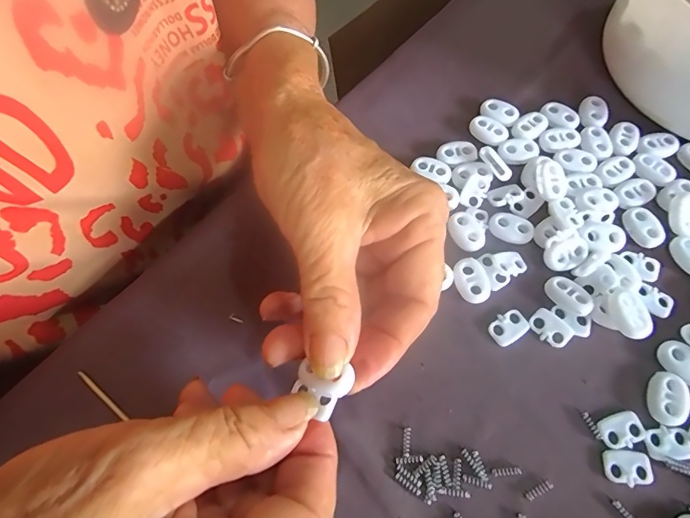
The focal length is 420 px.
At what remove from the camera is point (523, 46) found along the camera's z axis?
0.27m

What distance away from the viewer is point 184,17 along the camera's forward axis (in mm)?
206

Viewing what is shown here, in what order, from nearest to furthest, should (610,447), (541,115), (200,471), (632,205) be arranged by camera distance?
(200,471), (610,447), (632,205), (541,115)

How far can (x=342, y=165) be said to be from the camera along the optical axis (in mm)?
158

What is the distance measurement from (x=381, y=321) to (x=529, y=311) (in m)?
0.08

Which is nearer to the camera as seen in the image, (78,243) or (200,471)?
(200,471)

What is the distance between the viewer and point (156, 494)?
11.0cm

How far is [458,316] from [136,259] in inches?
7.15

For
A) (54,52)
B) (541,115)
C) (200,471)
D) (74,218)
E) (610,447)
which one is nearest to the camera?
(200,471)

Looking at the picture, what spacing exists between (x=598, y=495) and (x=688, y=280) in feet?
0.37

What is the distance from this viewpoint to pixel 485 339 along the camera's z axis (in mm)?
198

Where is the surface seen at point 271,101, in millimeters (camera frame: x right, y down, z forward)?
(-31, -65, 174)

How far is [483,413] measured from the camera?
18.4 cm

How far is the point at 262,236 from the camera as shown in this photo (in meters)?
0.21

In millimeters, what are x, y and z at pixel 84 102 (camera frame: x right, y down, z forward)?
(-107, -64, 172)

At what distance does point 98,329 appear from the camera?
206 mm

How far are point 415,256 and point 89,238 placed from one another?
161 millimetres

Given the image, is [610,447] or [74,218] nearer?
[610,447]

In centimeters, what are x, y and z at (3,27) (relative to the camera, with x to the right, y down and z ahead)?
(-11.4, -7.8, 14.0)

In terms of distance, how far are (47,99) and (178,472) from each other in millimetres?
146

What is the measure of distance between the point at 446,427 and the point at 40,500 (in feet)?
0.47

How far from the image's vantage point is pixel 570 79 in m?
0.26

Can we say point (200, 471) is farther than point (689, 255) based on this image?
No
